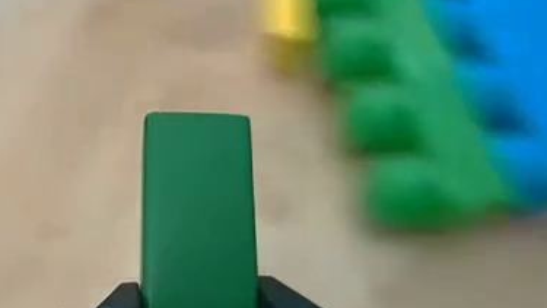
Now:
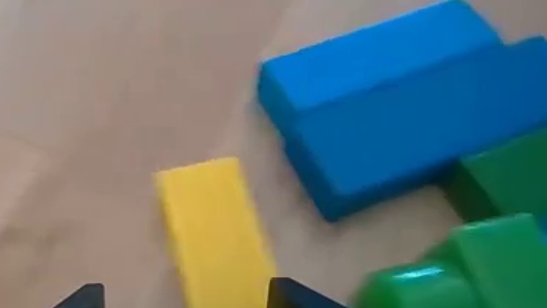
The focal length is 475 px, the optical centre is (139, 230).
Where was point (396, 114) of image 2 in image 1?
out of view
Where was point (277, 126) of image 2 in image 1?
out of view
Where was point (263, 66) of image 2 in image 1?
out of view
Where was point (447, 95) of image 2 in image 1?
out of view
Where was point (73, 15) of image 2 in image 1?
out of view
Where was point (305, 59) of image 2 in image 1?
out of view
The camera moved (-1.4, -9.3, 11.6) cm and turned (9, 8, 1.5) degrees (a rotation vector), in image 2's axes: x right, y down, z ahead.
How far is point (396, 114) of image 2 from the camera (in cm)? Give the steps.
In image 1: out of view, so can't triangulate
Depth by eye ≈ 14.0 cm
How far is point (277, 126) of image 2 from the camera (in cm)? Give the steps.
In image 1: out of view, so can't triangulate
Depth by eye ≈ 15.3 cm
